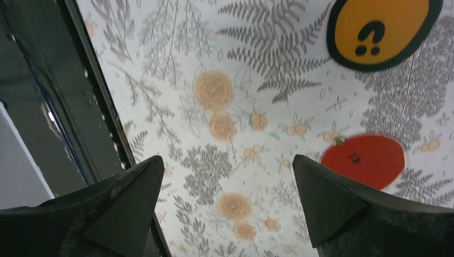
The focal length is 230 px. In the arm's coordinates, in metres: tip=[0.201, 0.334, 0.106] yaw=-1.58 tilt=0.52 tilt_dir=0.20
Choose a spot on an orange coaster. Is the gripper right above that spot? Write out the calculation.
Orange coaster: at (366, 157)
Where the gripper would land: (240, 114)
Gap right in the image: about 0.134 m
Gap up in the image: about -0.045 m
Image right, in the arm's axes = (cos(yaw), sin(yaw)) = (cos(-1.58), sin(-1.58)) = (-0.009, -1.000)
Image up, in the arm's axes = (-sin(yaw), cos(yaw)) = (1.000, -0.009)
Move = gap right * image right + gap up * image up = 0.134 * (-0.009, -1.000) + (-0.045) * (1.000, -0.009) = (-0.046, -0.134) m
New position = tip + move = (0.201, 0.334) + (-0.046, -0.134) = (0.155, 0.200) m
Length of the move = sqrt((-0.046)^2 + (-0.134)^2) = 0.142 m
Lined up (within 0.02 m)? 0.142 >= 0.02, so no
